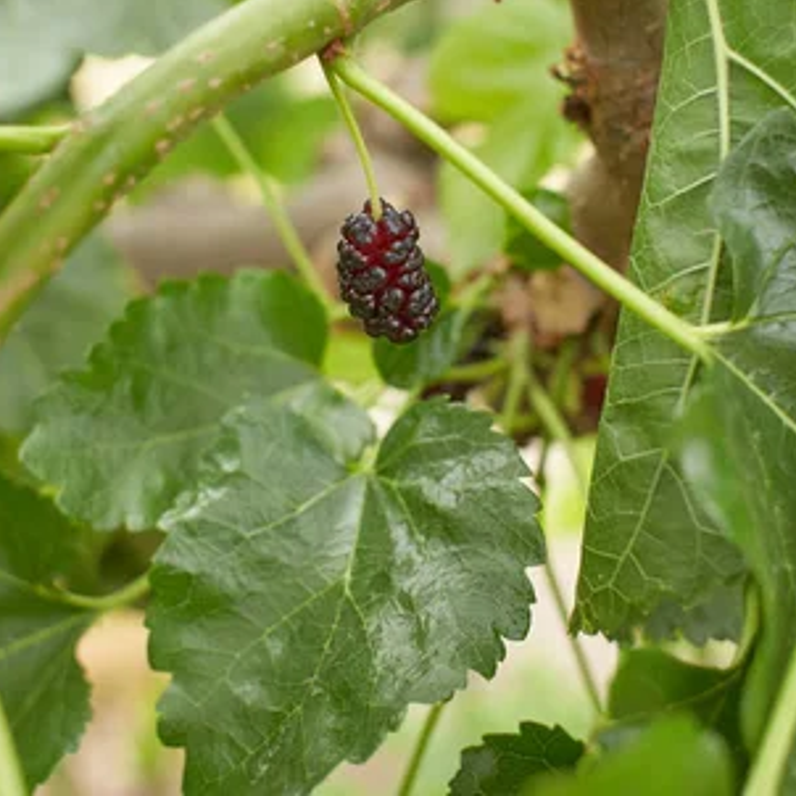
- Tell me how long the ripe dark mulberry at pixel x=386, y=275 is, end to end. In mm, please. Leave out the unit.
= 22
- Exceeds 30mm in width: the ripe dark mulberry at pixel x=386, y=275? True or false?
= False
